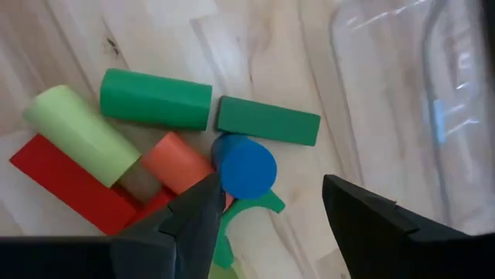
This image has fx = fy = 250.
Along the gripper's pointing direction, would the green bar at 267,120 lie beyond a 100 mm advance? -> No
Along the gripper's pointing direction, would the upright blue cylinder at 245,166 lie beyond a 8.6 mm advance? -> Yes
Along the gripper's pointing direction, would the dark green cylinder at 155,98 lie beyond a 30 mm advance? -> Yes
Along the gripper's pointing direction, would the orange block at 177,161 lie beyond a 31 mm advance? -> Yes
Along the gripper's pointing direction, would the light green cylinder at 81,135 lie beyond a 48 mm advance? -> No
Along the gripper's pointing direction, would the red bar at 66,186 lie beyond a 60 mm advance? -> No
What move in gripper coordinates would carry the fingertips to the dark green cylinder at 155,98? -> 66 mm left, then 28 mm up, then 47 mm forward
